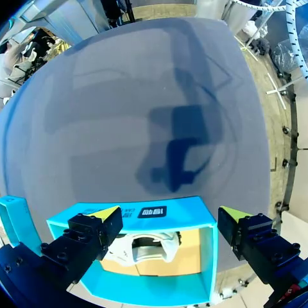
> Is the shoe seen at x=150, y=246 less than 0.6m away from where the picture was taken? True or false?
True.
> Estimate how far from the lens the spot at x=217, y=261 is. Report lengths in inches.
11.9in.
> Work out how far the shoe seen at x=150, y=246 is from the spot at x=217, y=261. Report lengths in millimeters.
253mm.
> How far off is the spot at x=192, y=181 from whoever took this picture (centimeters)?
31.8cm.
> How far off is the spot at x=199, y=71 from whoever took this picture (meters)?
0.316m.
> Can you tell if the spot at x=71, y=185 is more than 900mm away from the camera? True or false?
False.
